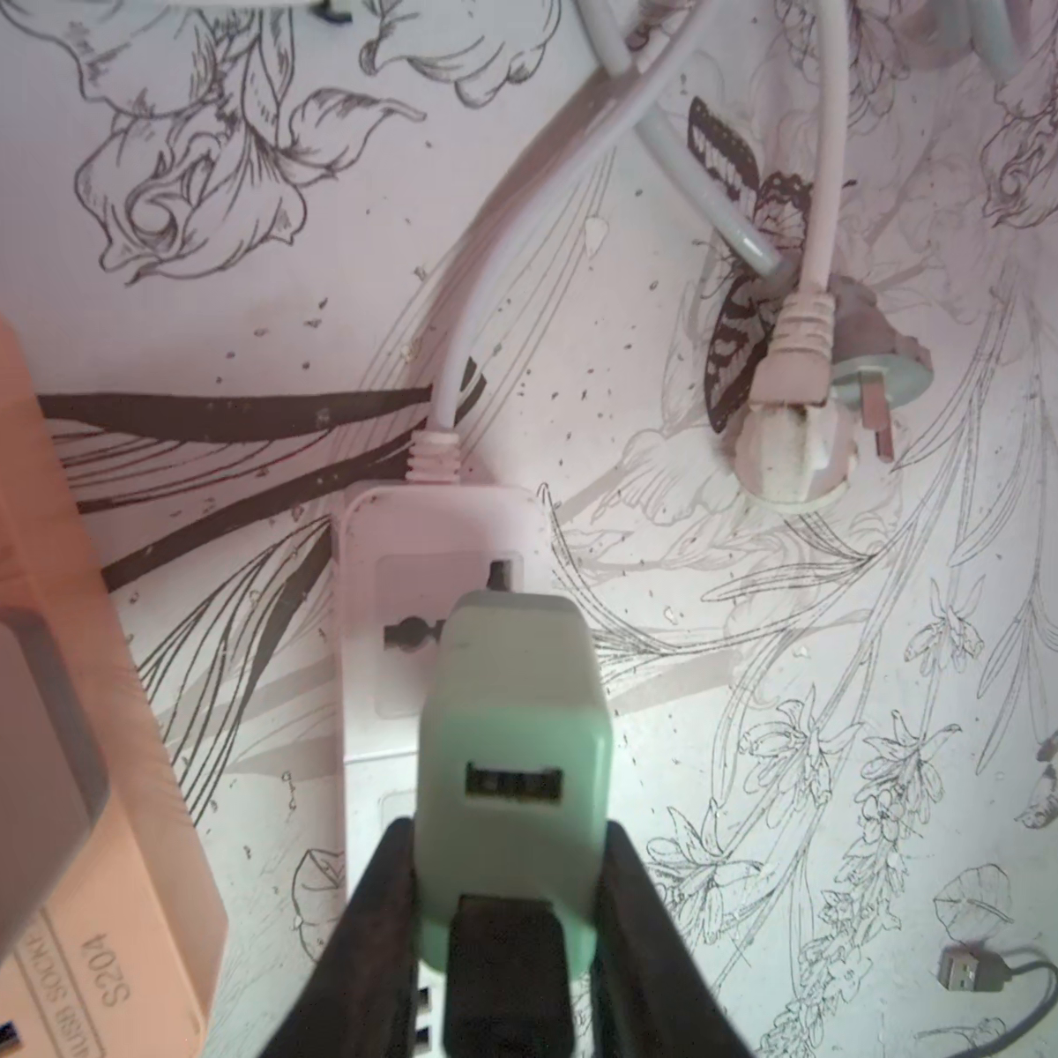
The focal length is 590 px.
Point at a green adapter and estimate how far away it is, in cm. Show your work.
Location: (514, 729)
Edge pixels: (419, 778), (606, 789)
Span in the image = sqrt((606 - 419)^2 + (789 - 778)^2) = 187 px
True span: about 2.4 cm
Depth = focal length * true span / span in the image = 590 * 2.4 / 187 = 7.6 cm
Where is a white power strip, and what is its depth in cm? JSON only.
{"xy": [426, 541], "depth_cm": 13.1}
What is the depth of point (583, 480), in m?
0.17
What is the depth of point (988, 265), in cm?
21.9
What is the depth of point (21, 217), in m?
0.13
